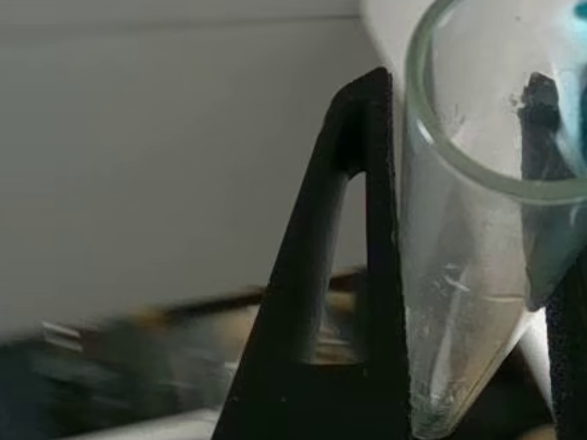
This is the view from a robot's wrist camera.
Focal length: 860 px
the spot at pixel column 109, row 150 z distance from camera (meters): 0.722
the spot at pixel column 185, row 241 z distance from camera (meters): 0.870
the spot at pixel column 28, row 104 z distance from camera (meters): 0.647
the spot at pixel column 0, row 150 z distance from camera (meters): 0.679
